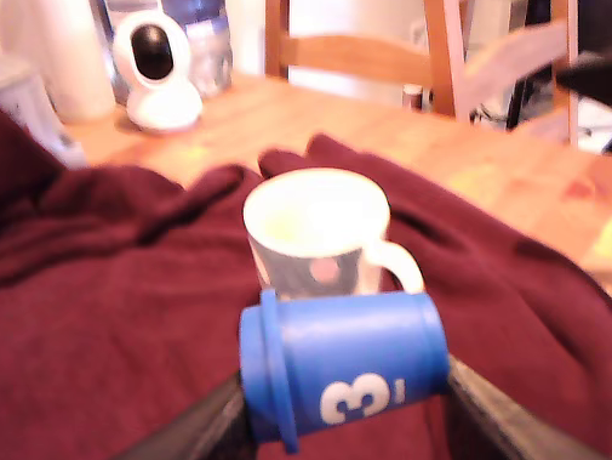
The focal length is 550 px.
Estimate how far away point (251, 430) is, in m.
0.111
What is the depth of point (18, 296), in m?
0.388
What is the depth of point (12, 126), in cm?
40.2
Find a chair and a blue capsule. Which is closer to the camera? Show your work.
Chair: pixel (444, 33), depth ≈ 62.7 cm
Blue capsule: pixel (343, 369), depth ≈ 11.2 cm
Comparison: 11.2 < 62.7
Answer: blue capsule
